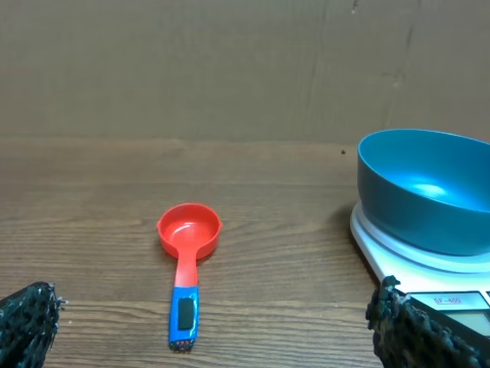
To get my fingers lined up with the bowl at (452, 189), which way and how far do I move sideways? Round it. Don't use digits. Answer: Right: twenty-seven centimetres.
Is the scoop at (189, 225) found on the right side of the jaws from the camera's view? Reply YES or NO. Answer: NO.
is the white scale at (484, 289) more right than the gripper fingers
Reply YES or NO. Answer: YES.
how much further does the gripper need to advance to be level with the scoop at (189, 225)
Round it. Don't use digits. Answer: Twenty-three centimetres.
